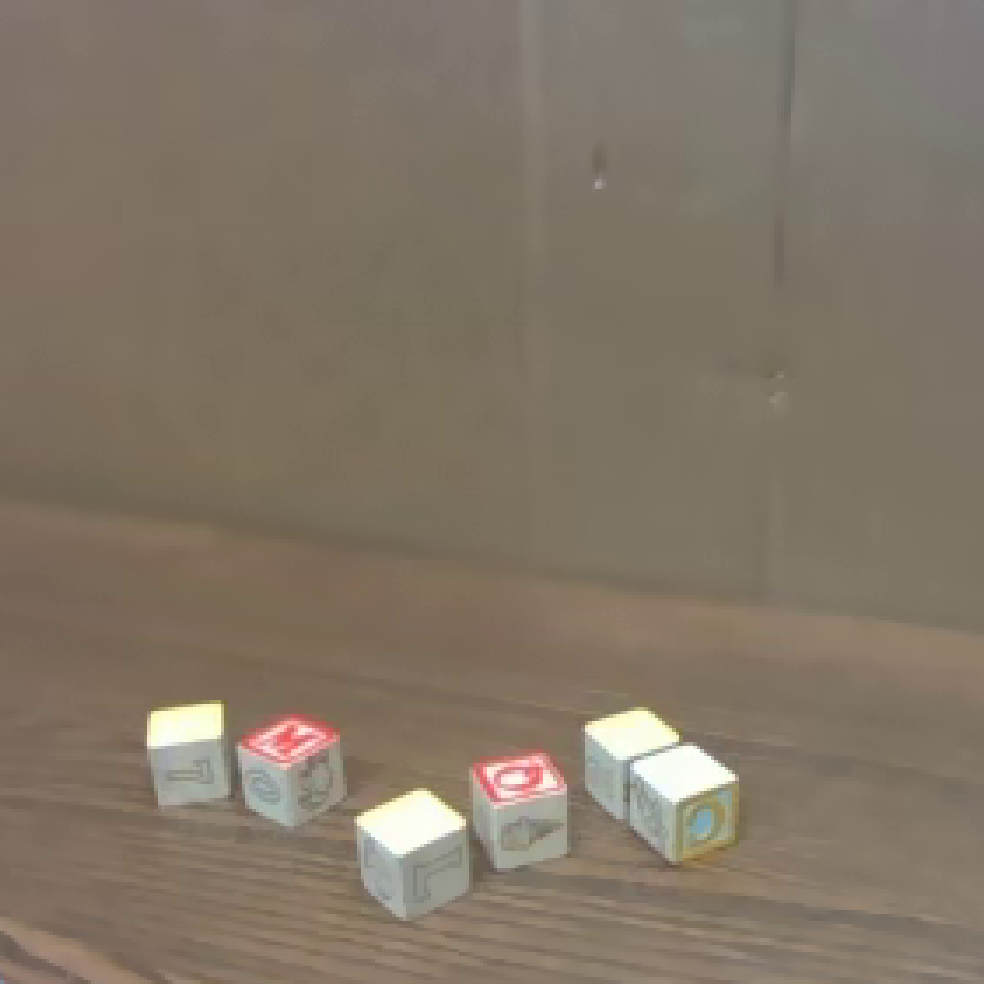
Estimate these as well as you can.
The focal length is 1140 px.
gripper opening for the white block at column 411, row 828: 4.2 centimeters
the pale block at column 295, row 751 observed depth: 45.2 centimeters
the pale block at column 295, row 751 aperture needed: 3.9 centimeters
the white block at column 411, row 828 depth (from camera): 40.3 centimeters
